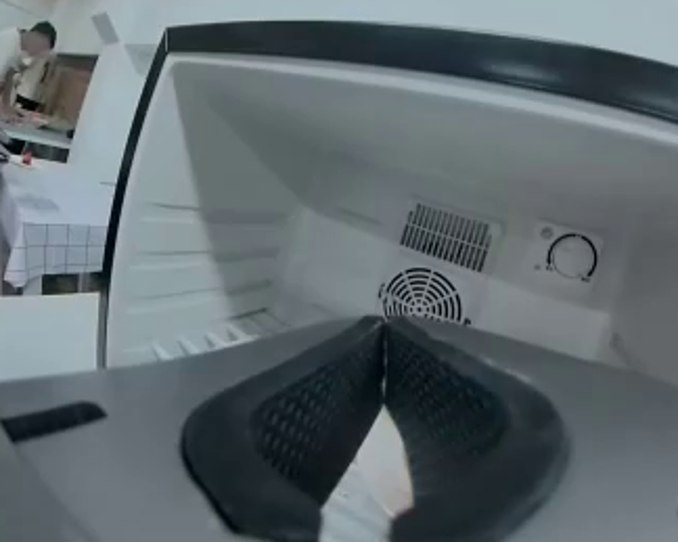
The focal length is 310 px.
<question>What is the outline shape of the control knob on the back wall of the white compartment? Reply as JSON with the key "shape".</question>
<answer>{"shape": "circle"}</answer>
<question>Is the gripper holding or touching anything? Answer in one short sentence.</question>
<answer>No object can be clearly seen in the gripper, and its fingertips look closed together.</answer>
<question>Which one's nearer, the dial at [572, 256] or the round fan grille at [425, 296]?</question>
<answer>the dial</answer>
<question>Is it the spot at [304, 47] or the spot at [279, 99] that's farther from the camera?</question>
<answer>the spot at [279, 99]</answer>
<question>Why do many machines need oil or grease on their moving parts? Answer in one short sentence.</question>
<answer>Oil or grease reduces friction and wear between the moving parts.</answer>
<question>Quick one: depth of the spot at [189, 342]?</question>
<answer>approx. 310 millimetres</answer>
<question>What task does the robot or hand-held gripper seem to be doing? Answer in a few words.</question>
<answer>Reaching into an open fridge-like compartment</answer>
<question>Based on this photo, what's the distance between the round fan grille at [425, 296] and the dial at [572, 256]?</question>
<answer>approx. 147 millimetres</answer>
